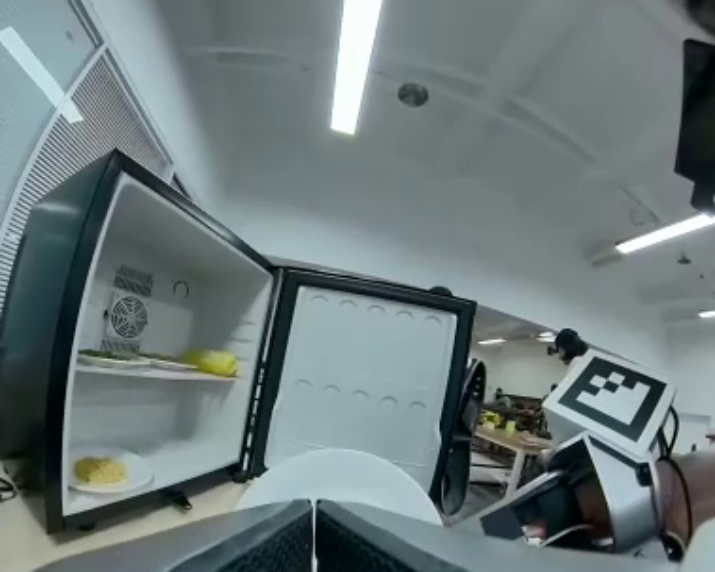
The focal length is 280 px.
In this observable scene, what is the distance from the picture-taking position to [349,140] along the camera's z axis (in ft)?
10.928

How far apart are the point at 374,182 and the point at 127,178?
3.326m

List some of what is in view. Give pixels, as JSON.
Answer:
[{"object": "plate", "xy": [332, 471]}]

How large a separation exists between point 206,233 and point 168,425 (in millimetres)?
466

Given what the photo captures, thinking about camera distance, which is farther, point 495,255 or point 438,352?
point 495,255

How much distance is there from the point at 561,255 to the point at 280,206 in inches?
139.35

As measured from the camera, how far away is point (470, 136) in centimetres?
304.3

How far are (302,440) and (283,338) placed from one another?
21.3 cm

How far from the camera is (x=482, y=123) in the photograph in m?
2.860

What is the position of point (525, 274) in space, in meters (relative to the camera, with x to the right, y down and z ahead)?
(2.049, -0.204, 3.401)

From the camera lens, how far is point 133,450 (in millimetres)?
353

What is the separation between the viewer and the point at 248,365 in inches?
21.63

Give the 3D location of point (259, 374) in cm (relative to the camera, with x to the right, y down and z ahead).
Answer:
(-20.4, 18.2, 54.9)

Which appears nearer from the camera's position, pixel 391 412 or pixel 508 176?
pixel 391 412

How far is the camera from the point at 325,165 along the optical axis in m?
3.389

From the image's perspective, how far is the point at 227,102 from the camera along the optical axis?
107.81 inches

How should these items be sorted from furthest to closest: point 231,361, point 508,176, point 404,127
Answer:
point 508,176
point 404,127
point 231,361

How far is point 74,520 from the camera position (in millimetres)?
156
